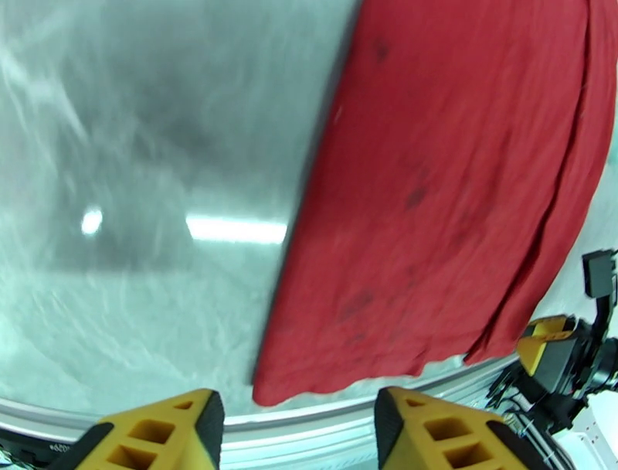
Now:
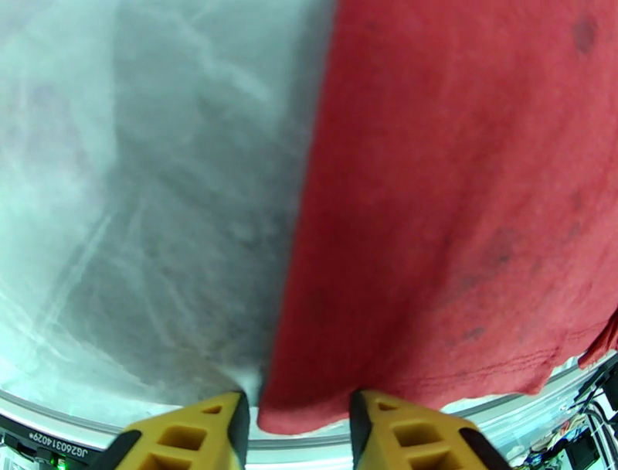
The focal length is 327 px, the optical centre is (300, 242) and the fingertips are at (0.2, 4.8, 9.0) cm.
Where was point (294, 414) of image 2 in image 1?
[274, 388]
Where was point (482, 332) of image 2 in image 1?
[365, 336]
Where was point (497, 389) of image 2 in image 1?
[388, 371]
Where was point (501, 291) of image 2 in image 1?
[371, 315]
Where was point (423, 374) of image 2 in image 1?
[336, 358]
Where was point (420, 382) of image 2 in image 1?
[335, 363]
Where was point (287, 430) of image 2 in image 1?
[270, 402]
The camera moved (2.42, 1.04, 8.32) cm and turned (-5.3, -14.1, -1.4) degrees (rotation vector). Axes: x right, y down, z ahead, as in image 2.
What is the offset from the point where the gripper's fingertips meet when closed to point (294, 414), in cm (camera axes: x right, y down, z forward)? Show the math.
Same point in image 1: (274, 388)
Lens distortion: small
Corrected for the turn = (274, 388) rotated by (5.3, 14.1, 1.4) degrees = (351, 354)
Disparity in y = 354 - 414 = -60 px
Pixels from centre = 354 - 242 = 112 px
Depth = (focal length * move down - pixels from centre * move ahead) / disparity = (327 * 1.04 - 112 * 8.32) / (-60) = (340.08 - 931.84) / (-60) = -591.76 / (-60) = 9.9 cm
Right of the camera ≈ -0.2 cm
Down from the camera ≈ 5.8 cm
Offset = (right, down, depth) - fingertips = (-0.2, 5.8, 9.9) - (0.2, 4.8, 9.0) = (-0.4, 1.0, 0.9) cm
Between the fingers? maybe
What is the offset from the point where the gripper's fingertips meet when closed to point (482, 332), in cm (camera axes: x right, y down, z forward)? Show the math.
Same point in image 1: (365, 336)
Lens distortion: too large to triangulate
Estimated depth ≈ 7.8 cm
Right of the camera ≈ 5.2 cm
Down from the camera ≈ 2.6 cm
Offset = (right, down, depth) - fingertips = (5.2, 2.6, 7.8) - (0.2, 4.8, 9.0) = (5.0, -2.2, -1.2) cm
Between the fingers? no
